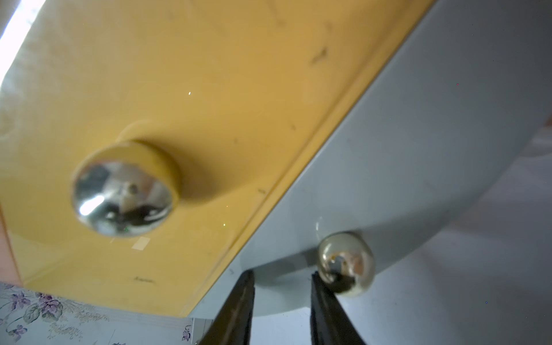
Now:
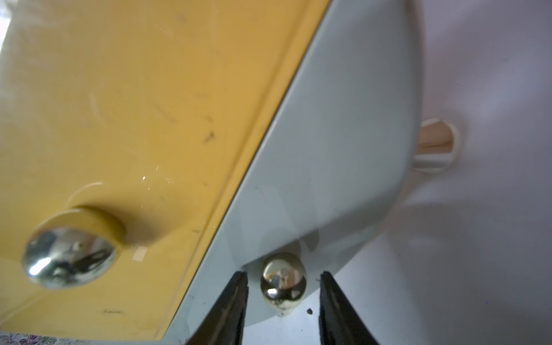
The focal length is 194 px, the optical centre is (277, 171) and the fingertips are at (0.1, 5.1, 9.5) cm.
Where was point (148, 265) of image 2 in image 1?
[196, 230]
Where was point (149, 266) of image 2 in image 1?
[197, 231]
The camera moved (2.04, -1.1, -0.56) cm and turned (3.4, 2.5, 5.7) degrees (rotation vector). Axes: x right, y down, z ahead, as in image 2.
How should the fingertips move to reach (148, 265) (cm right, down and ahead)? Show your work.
In image 1: (196, 230)
Lens distortion: small
With the camera's turn undone = (196, 230) rotated by (-3.4, -2.5, -5.7) degrees = (191, 253)
Disparity in x = 191 - 148 = 43 px
Pixels from centre = 191 - 277 = -86 px
Depth = (focal length * move right - pixels from centre * move ahead) / disparity = (194 * 2.04 - (-86) * (-0.56)) / 43 = (395.76 - 48.16) / 43 = 347.6 / 43 = 8.1 cm
Right of the camera: about -5.4 cm
Down from the camera: about 3.7 cm
Offset = (right, down, depth) - fingertips = (-5.4, 3.7, 8.1) - (0.1, 5.1, 9.5) = (-5.5, -1.4, -1.4) cm
Would the fingertips close on that exact spot? no
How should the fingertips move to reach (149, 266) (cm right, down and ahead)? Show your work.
In image 1: (197, 231)
Lens distortion: small
With the camera's turn undone = (197, 231) rotated by (-3.4, -2.5, -5.7) degrees = (192, 254)
Disparity in x = 192 - 149 = 43 px
Pixels from centre = 192 - 277 = -85 px
Depth = (focal length * move right - pixels from centre * move ahead) / disparity = (194 * 2.04 - (-85) * (-0.56)) / 43 = (395.76 - 47.6) / 43 = 348.16 / 43 = 8.1 cm
Right of the camera: about -5.4 cm
Down from the camera: about 3.7 cm
Offset = (right, down, depth) - fingertips = (-5.4, 3.7, 8.1) - (0.1, 5.1, 9.5) = (-5.5, -1.4, -1.4) cm
Would the fingertips close on that exact spot? no
